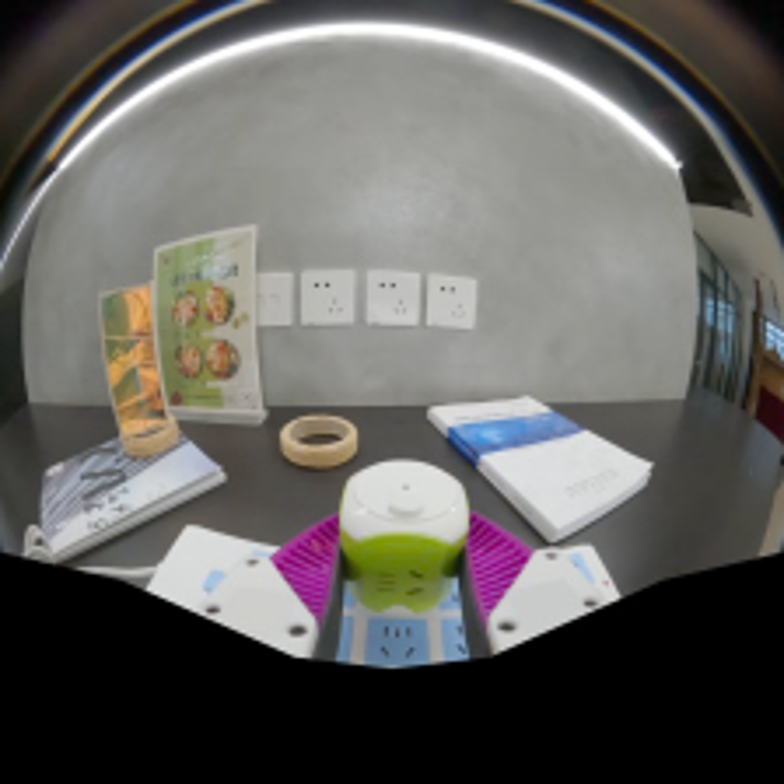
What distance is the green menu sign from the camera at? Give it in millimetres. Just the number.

393

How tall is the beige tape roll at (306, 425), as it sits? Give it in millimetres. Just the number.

26

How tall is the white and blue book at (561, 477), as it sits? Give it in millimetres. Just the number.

22

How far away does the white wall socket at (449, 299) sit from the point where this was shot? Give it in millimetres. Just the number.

500

